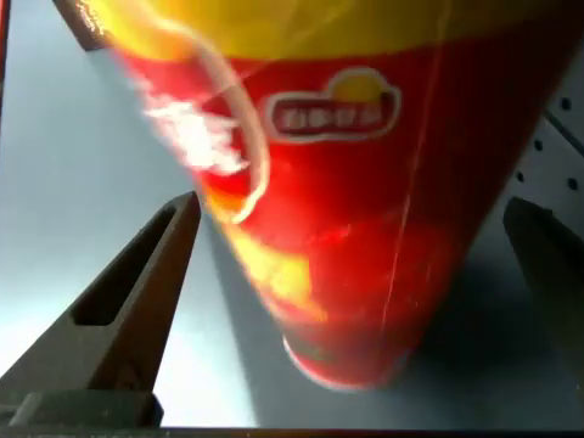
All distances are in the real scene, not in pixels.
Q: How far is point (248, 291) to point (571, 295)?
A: 16.4cm
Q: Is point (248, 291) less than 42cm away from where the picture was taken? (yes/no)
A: Yes
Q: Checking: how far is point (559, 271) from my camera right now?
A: 8.8cm
